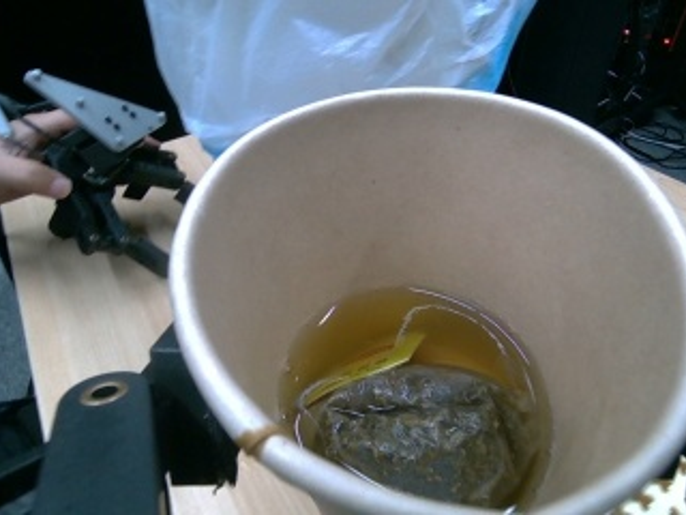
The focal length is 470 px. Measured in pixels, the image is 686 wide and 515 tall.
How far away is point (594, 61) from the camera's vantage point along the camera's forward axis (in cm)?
156.1

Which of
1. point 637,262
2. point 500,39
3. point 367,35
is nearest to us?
point 637,262

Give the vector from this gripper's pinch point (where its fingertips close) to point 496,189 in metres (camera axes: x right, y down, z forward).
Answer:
(0.023, -0.023, 0.000)

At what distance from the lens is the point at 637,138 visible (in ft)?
5.94

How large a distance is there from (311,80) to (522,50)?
1689 millimetres

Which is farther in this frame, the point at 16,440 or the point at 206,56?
the point at 16,440

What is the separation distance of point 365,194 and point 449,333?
52 mm

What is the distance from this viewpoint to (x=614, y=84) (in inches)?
66.19

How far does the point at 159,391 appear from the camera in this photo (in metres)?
0.07

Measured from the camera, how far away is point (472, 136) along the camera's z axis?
4.24 inches

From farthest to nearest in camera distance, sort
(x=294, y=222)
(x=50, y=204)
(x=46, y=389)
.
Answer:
(x=50, y=204), (x=46, y=389), (x=294, y=222)

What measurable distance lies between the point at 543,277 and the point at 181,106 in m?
0.28

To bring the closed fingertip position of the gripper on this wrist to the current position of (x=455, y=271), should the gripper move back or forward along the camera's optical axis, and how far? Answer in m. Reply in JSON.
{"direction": "forward", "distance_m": 0.030}

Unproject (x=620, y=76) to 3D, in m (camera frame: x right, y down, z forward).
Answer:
(1.038, -0.678, 1.679)

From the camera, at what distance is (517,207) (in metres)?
0.11

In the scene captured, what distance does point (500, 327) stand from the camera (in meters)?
0.14

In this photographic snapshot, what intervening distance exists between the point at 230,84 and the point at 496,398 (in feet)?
0.76

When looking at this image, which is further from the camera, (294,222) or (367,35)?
(367,35)

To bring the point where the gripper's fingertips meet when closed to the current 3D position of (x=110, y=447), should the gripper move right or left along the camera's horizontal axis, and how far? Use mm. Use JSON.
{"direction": "left", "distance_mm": 42}

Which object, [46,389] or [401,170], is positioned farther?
[46,389]

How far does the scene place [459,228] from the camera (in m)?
0.13

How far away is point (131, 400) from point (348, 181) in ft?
0.23

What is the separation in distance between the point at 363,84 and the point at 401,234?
0.458ft

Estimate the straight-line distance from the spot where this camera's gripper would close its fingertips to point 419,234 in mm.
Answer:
29

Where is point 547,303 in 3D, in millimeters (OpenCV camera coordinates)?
(50, 11, 111)

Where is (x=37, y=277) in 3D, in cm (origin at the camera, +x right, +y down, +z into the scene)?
(-26.2, 1.8, 41.2)

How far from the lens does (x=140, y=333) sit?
359 mm
